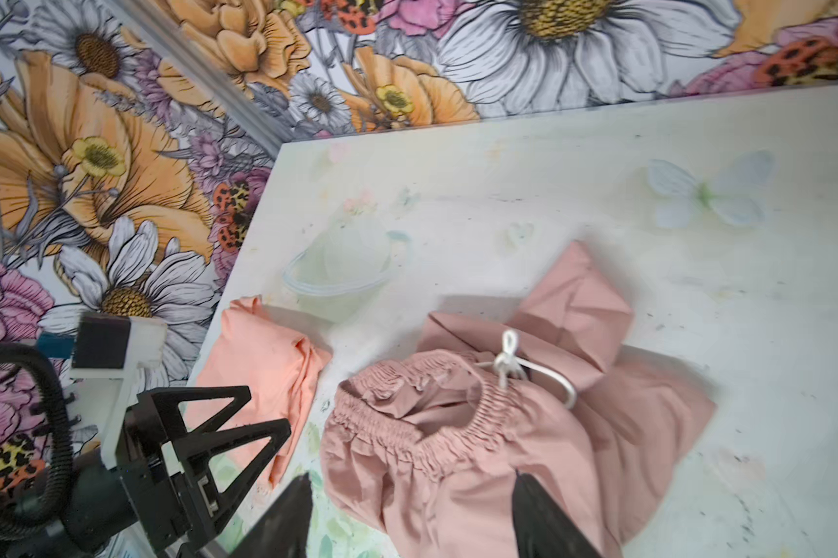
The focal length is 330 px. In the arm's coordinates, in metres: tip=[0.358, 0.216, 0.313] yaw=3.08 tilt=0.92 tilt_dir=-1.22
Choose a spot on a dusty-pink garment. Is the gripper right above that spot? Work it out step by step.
Dusty-pink garment: at (429, 439)
Spot straight below the gripper: (527, 452)
Gap right in the picture ≈ -0.091 m
Gap up in the picture ≈ 0.008 m
Picture right, in the arm's axes = (cos(yaw), sin(yaw)) = (cos(3.08), sin(3.08)) = (-0.998, 0.062)
Picture up, in the arm's axes = (-sin(yaw), cos(yaw)) = (-0.062, -0.998)
Move = gap right × picture right + gap up × picture up = -0.091 × (-0.998, 0.062) + 0.008 × (-0.062, -0.998) = (0.090, -0.014) m
Target = tip + move = (0.358, 0.216) + (0.090, -0.014) = (0.448, 0.202) m
Distance to move = √(0.090² + (-0.014)²) = 0.091 m
Lined up (within 0.02 m)? 0.091 ≥ 0.02, so no
